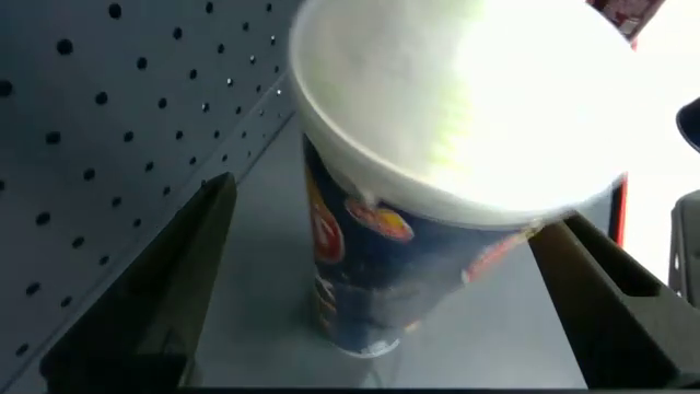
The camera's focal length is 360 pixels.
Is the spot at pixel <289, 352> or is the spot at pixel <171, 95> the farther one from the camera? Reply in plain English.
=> From the camera's viewpoint, the farther of the spot at pixel <289, 352> and the spot at pixel <171, 95> is the spot at pixel <289, 352>.
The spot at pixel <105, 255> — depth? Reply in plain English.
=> Measured from the camera, the spot at pixel <105, 255> is 0.201 meters away.
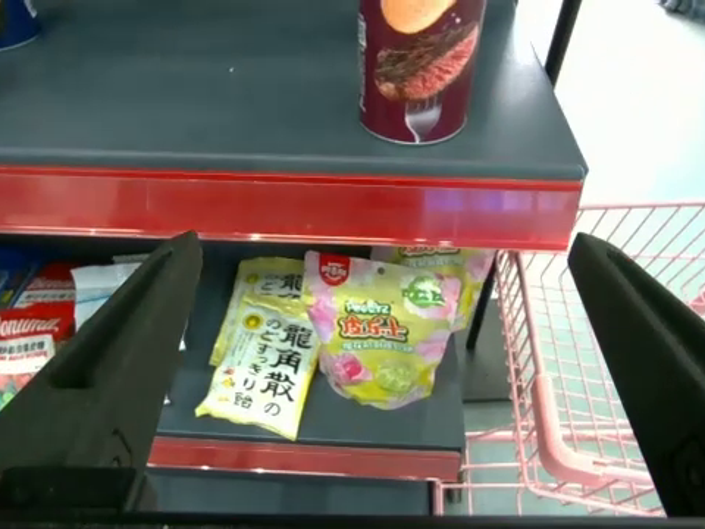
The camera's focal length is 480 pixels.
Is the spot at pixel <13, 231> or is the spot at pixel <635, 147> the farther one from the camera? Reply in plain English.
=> From the camera's viewpoint, the farther of the spot at pixel <13, 231> and the spot at pixel <635, 147> is the spot at pixel <635, 147>.
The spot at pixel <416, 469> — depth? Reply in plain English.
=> Measured from the camera, the spot at pixel <416, 469> is 0.600 meters away.
